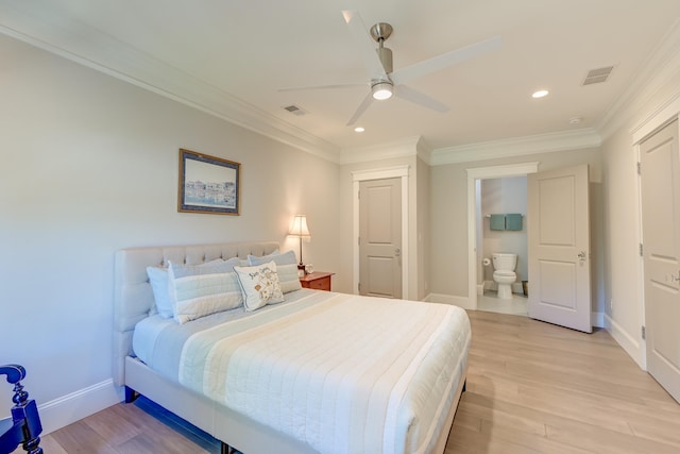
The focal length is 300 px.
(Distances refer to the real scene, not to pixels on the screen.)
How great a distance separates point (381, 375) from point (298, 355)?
0.43 m

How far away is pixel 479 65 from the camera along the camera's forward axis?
7.88ft

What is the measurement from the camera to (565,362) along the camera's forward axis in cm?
288

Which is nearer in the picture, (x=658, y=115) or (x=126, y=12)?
(x=126, y=12)

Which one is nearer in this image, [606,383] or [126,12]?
[126,12]

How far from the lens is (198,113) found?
2793 millimetres

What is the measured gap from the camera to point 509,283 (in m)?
5.48

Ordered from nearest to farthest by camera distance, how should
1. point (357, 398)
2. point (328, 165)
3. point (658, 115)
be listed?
point (357, 398), point (658, 115), point (328, 165)

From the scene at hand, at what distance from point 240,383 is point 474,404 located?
1724 mm

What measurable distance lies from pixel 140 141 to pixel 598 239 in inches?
207

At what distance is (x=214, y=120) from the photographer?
294 cm

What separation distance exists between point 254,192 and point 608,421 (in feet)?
11.5

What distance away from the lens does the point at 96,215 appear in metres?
2.11

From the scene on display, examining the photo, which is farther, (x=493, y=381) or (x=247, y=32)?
(x=493, y=381)

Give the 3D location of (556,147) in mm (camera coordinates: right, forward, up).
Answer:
(2994, 4145, 1104)

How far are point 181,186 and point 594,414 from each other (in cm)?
361

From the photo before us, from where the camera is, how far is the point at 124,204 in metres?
2.27

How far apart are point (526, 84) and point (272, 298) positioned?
9.67 ft

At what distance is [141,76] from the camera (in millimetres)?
2340

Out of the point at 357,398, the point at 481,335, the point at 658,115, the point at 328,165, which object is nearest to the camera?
the point at 357,398

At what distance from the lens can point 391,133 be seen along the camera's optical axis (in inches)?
159

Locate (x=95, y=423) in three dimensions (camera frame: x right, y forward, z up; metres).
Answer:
(-1.62, 1.98, -1.30)

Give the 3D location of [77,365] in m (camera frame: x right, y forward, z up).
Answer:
(-1.79, 2.03, -0.94)
